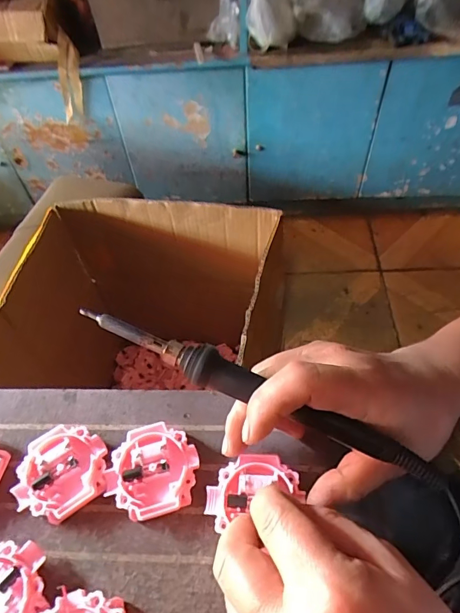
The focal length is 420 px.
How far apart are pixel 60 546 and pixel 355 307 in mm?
1012

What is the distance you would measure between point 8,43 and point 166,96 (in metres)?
0.36

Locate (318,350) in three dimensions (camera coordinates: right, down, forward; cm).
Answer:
(5.2, 2.6, 24.3)

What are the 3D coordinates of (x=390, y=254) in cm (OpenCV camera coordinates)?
(47.8, -15.7, 123.8)

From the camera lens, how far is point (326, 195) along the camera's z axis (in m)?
1.26

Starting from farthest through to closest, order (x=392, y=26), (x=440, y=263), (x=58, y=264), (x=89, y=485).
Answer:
1. (x=440, y=263)
2. (x=392, y=26)
3. (x=58, y=264)
4. (x=89, y=485)

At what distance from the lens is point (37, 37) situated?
3.026ft

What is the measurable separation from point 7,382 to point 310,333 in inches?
28.77

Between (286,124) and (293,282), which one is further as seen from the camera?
(293,282)

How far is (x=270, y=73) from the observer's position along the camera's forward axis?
0.95 meters

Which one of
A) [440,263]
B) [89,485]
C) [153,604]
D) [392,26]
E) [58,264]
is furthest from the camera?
[440,263]

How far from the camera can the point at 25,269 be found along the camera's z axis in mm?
800

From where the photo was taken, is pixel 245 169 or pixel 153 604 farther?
pixel 245 169

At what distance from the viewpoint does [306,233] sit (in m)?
1.28

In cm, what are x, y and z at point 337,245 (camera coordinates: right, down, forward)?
(32.3, -18.3, 125.2)

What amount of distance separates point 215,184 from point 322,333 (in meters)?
0.53

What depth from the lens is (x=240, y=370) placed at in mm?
227

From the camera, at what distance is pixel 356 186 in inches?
50.04

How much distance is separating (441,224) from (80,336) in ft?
3.68

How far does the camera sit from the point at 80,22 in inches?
38.72

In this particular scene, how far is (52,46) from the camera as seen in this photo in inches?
36.62

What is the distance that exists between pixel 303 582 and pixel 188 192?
1.18 meters

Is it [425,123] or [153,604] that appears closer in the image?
[153,604]
